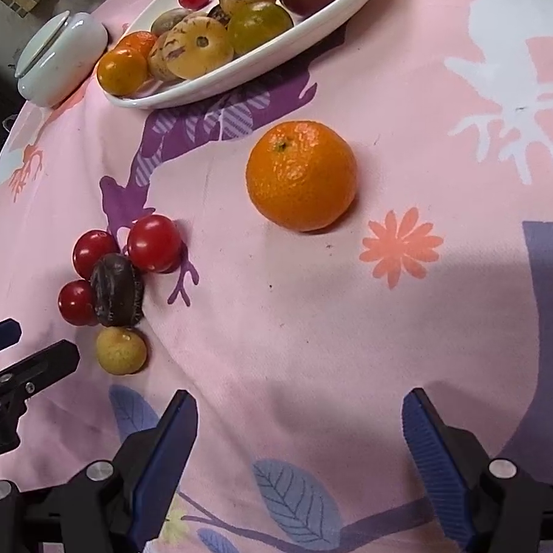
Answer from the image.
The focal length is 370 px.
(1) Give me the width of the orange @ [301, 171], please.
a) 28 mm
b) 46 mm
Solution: b
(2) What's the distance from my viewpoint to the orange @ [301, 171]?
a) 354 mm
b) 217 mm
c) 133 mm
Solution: c
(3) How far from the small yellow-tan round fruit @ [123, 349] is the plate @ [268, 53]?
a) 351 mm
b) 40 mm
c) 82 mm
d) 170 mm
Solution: d
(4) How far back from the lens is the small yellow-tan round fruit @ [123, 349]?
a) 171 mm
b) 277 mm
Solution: a
